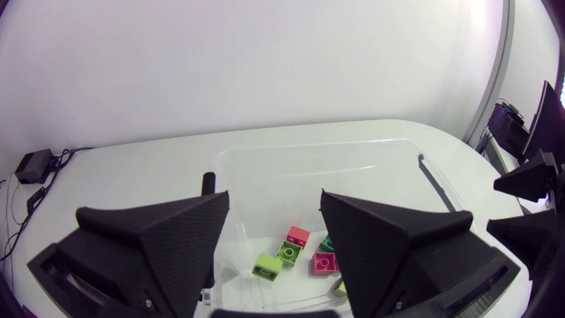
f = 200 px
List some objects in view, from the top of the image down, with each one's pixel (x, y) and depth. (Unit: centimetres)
- clear plastic bin: [272, 189]; 24.5 cm
- red toy block: [298, 236]; 28.0 cm
- lime green toy block: [326, 245]; 27.9 cm
- lime green toy block: [289, 253]; 27.3 cm
- red toy block: [322, 263]; 26.1 cm
- lime green toy block: [267, 267]; 20.6 cm
- lime green toy block: [340, 290]; 21.9 cm

